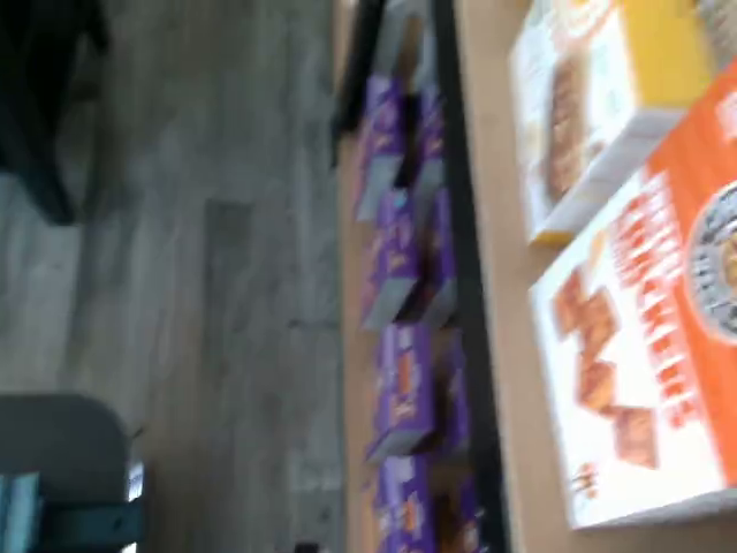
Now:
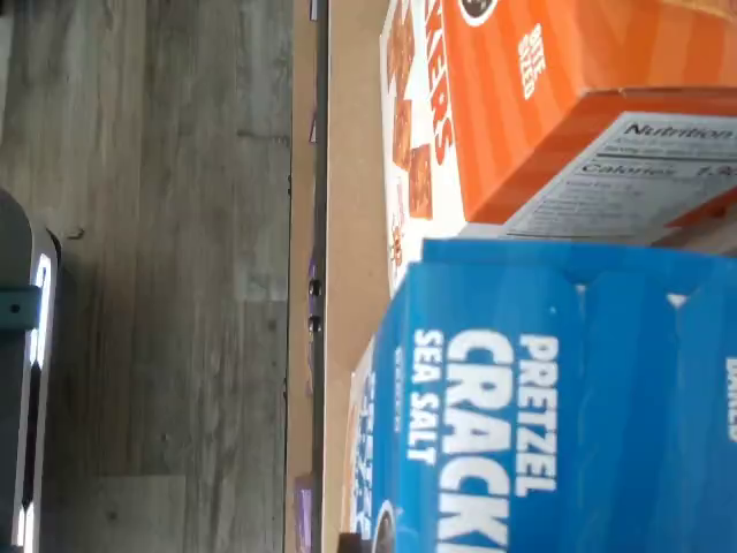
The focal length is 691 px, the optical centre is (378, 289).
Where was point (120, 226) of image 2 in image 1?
[178, 420]
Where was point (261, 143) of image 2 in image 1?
[311, 334]
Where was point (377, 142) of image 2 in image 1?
[541, 380]
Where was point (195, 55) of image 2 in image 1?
[248, 257]
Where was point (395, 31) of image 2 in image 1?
[571, 298]
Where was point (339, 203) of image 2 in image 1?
[517, 436]
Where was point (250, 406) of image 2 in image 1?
out of view
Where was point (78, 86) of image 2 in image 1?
[141, 289]
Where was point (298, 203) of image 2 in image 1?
[352, 391]
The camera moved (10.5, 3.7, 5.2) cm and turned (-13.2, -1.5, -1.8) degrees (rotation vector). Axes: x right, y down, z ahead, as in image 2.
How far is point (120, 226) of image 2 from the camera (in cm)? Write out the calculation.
Match in image 1: (178, 420)
Lens distortion: small
With the camera's turn undone = (178, 420) rotated by (13.2, 1.5, 1.8) degrees = (199, 253)
Shift in x = 199 − 120 = 79 px
Pixels from centre = 199 − 378 = -179 px
Depth = (focal length × move right − pixels from centre × move ahead) / shift = (691 × 10.5 − (-179) × 5.2) / 79 = (7255.5 − (-930.8)) / 79 = 8186.3 / 79 = 103.6 cm
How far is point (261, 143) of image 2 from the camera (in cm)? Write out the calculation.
Match in image 1: (311, 334)
Lens distortion: small
With the camera's turn undone = (311, 334) rotated by (13.2, 1.5, 1.8) degrees = (330, 172)
Shift in x = 330 − 261 = 69 px
Pixels from centre = 330 − 378 = -48 px
Depth = (focal length × move right − pixels from centre × move ahead) / shift = (691 × 10.5 − (-48) × 5.2) / 69 = (7255.5 − (-249.6)) / 69 = 7505.1 / 69 = 108.8 cm
